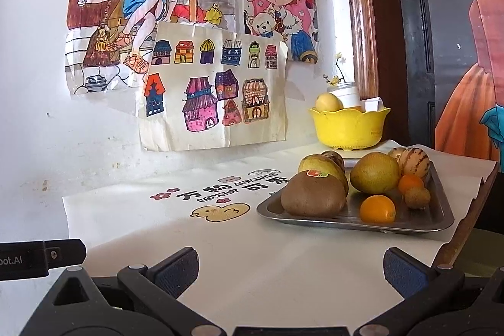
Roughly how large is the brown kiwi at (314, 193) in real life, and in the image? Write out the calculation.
True size ≈ 6.5 cm
Edges: (281, 191), (345, 196)
Apparent size = √((345 - 281)² + (196 - 191)²) = 64 px
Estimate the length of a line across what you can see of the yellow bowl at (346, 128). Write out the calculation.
True size ≈ 16.6 cm
Edges: (315, 129), (382, 129)
Apparent size = 382 - 315 = 67 px
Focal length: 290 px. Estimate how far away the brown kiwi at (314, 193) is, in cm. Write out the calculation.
Depth = focal length · true size / apparent size = 290 · 6.5 / 64 = 29.5 cm
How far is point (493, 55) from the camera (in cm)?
66.6
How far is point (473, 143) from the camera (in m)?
0.789
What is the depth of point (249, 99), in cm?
63.0
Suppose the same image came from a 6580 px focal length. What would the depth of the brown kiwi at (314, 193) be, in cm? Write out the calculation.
Depth = focal length · true size / apparent size = 6580 · 6.5 / 64 = 668.3 cm
